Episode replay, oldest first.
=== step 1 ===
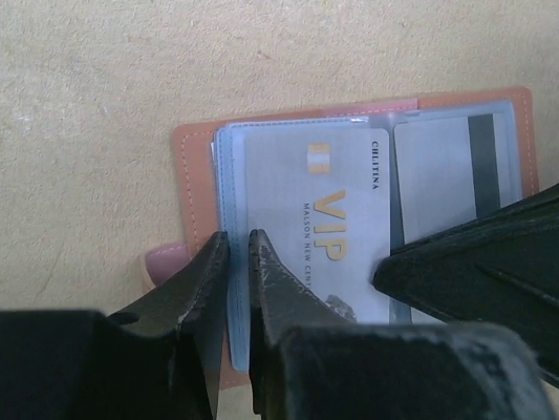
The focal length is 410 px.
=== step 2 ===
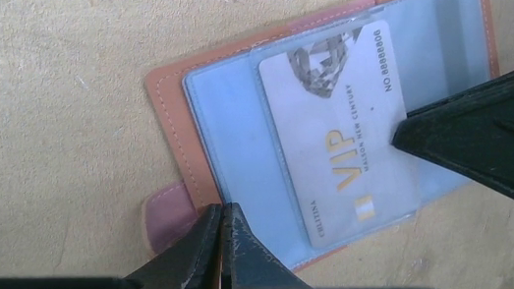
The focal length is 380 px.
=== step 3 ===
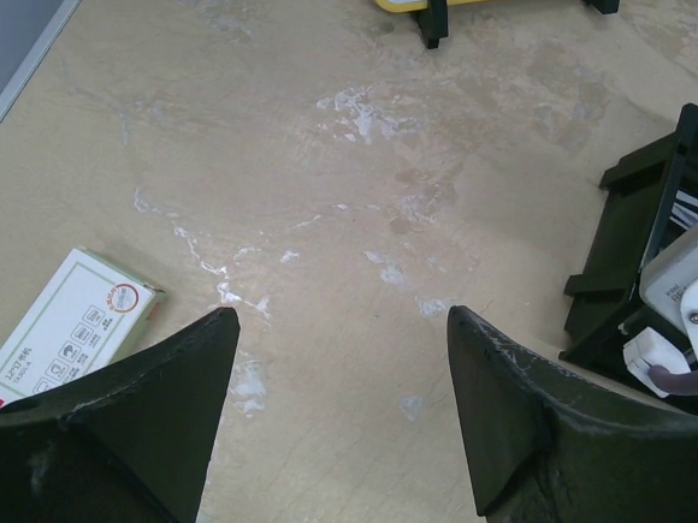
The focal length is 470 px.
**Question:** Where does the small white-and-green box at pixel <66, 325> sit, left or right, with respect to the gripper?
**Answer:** Left

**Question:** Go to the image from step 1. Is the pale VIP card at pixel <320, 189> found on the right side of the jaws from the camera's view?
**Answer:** Yes

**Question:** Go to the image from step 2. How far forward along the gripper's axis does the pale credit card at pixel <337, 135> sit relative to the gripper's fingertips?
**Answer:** 2.9 centimetres

